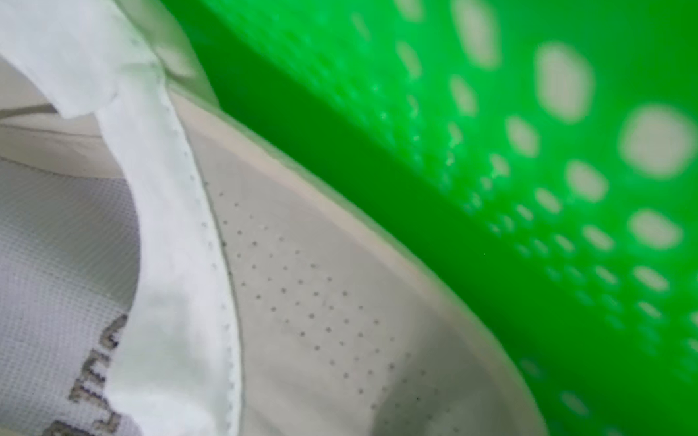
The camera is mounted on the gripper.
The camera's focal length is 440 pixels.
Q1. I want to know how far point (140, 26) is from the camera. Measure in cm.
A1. 11.2 cm.

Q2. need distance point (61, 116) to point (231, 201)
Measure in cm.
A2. 6.2 cm.

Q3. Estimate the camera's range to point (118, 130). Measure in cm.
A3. 11.6 cm.

